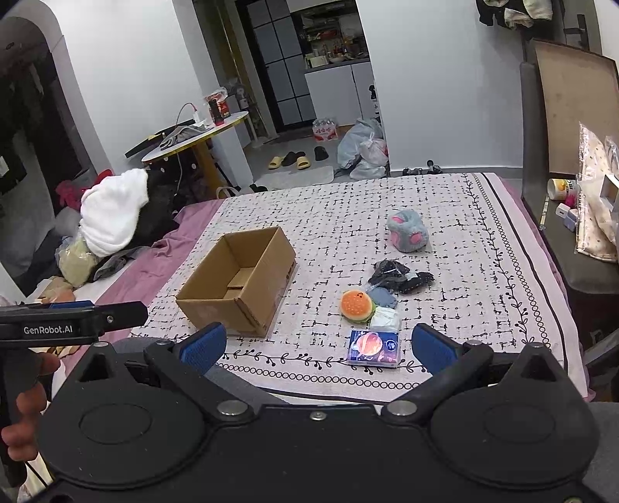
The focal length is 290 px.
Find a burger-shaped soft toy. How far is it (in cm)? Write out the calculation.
Position in the image: (358, 306)
Opposite edges: (340, 300), (373, 311)
Size in pixels = √((373 − 340)² + (311 − 300)²) = 35 px
Actual size ≈ 5.6 cm
Distance from the camera = focal length × actual size ÷ size in pixels = 290 × 5.6 ÷ 35 = 46.4 cm
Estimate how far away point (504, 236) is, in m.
0.509
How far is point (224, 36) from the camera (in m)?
2.611
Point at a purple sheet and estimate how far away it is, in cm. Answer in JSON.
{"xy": [142, 280], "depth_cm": 74.0}
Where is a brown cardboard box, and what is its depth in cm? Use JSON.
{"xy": [241, 304], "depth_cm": 41.6}
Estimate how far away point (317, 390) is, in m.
0.375
